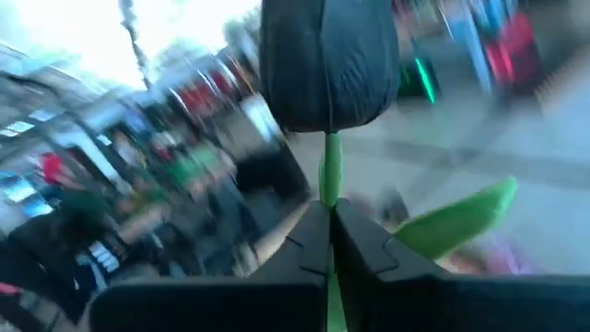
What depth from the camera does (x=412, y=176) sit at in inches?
92.05

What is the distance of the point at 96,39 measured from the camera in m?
3.067

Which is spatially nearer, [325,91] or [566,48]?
[325,91]

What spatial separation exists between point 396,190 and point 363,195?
280 millimetres

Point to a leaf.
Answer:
(456, 221)

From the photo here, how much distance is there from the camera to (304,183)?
2.880 metres

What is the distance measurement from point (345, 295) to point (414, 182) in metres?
2.357

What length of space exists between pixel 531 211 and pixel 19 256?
298.4 cm

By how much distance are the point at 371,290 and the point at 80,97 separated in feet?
12.228

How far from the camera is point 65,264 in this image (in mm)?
1887

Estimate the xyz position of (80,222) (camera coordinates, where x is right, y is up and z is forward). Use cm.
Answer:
(-137.5, -38.1, 191.2)

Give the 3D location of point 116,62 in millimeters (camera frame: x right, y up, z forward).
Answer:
(-1987, 1136, 3327)

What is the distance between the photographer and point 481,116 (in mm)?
2632

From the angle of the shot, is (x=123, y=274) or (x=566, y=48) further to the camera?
(x=566, y=48)

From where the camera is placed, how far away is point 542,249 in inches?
52.93

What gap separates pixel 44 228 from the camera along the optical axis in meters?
1.888

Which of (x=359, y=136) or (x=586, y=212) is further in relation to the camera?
(x=359, y=136)

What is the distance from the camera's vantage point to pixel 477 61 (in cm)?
281.8
